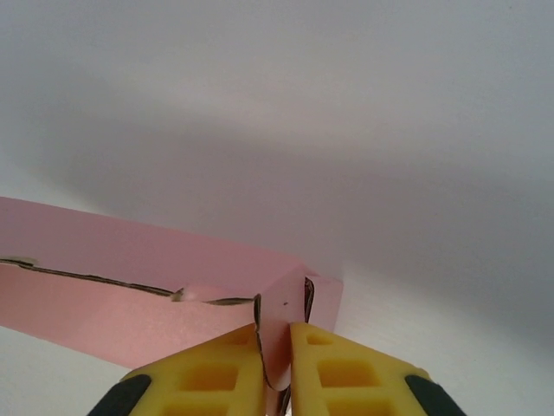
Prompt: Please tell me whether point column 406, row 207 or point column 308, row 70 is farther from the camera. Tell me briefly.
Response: The more distant is point column 308, row 70.

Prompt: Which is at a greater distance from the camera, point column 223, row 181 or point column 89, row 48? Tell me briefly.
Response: That would be point column 89, row 48.

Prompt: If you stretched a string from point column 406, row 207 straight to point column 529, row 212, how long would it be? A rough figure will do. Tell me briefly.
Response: I'd say 6 cm.

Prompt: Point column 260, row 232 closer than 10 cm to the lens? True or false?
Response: false

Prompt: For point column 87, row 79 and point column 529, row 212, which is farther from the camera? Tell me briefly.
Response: Point column 87, row 79, I'd say.

